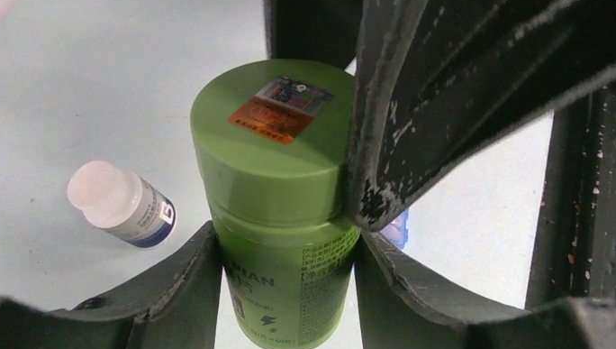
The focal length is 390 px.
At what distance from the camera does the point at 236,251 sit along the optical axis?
11.3cm

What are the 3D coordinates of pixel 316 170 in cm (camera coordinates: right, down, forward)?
(0.2, -0.1, 8.7)

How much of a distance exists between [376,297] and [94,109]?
0.433 meters

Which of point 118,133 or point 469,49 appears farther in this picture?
point 118,133

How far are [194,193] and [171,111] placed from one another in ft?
0.346

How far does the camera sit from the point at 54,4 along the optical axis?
533 mm

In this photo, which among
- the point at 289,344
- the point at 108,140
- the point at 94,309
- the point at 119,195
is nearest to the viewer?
the point at 94,309

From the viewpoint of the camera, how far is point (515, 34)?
0.071 m

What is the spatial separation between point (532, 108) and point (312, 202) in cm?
5.1

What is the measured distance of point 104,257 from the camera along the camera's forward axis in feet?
1.128

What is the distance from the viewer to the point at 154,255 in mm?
337

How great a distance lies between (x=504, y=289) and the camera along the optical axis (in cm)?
28.1

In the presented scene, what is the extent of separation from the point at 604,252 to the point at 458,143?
0.266 meters

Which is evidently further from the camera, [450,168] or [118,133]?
[118,133]

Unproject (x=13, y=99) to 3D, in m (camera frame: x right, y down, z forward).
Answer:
(-0.359, -0.091, 0.459)

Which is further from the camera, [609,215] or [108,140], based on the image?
[108,140]

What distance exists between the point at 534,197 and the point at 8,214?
0.492m

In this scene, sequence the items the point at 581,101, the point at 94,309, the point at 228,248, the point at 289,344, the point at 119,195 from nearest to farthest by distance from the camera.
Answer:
1. the point at 94,309
2. the point at 228,248
3. the point at 289,344
4. the point at 119,195
5. the point at 581,101

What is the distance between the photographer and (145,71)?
441 mm

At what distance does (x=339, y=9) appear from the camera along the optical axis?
0.378 feet

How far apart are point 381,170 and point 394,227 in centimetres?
21.1

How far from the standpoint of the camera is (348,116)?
0.099m

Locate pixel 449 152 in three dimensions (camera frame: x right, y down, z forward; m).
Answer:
(0.033, -0.005, 0.091)
